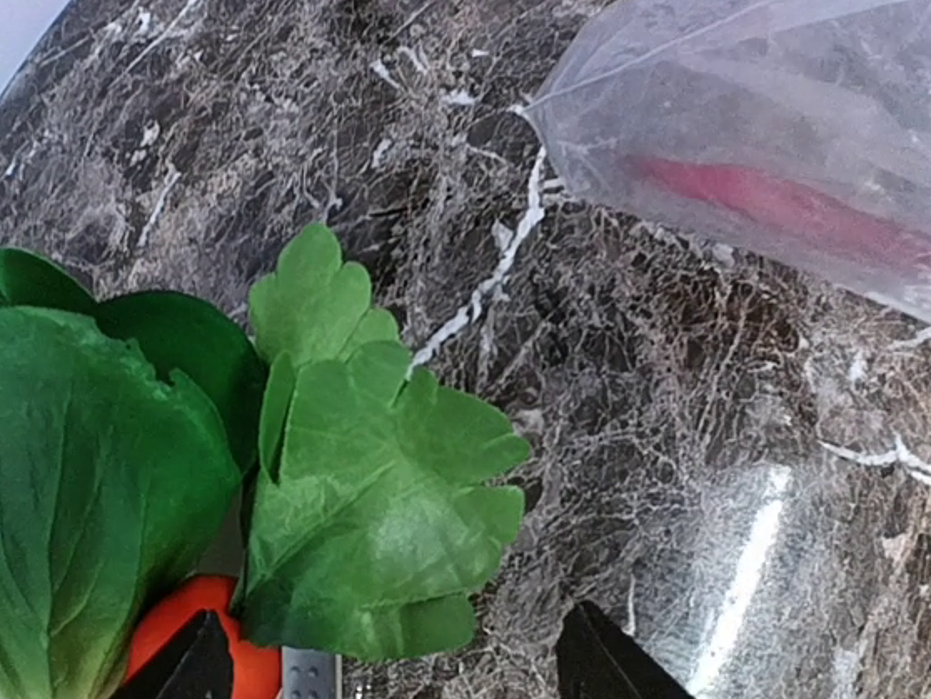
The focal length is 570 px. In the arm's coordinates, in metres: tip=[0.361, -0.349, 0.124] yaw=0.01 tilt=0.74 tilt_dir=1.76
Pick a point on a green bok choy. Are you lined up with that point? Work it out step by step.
Green bok choy: pixel (49, 466)
Spot straight below the gripper: (401, 630)
Error right in the picture ≈ -0.065 m
Error up in the picture ≈ 0.030 m
Picture right, in the arm's axes = (cos(yaw), sin(yaw)) = (cos(0.01), sin(0.01)) = (1.000, 0.010)
Picture up, in the arm's axes = (-sin(yaw), cos(yaw)) = (-0.010, 1.000)
Move = error right × picture right + error up × picture up = -0.065 × (1.000, 0.010) + 0.030 × (-0.010, 1.000) = (-0.065, 0.029) m
Goal = tip + move = (0.361, -0.349) + (-0.065, 0.029) = (0.296, -0.320) m
Length of the move = √((-0.065)² + 0.029²) = 0.071 m
Lined up (within 0.02 m)? 0.071 ≥ 0.02, so no
